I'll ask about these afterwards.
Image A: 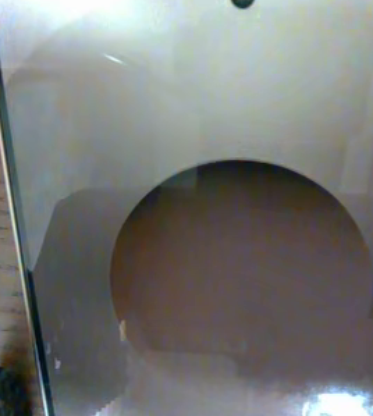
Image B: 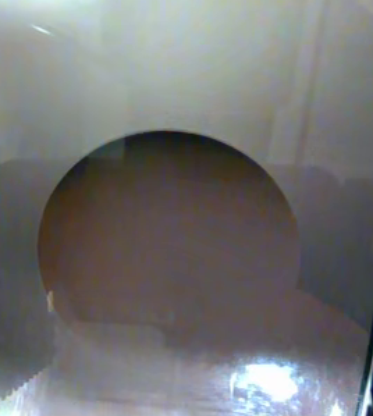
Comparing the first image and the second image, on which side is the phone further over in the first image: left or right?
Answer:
Right.
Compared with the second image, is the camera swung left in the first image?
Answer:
Yes.
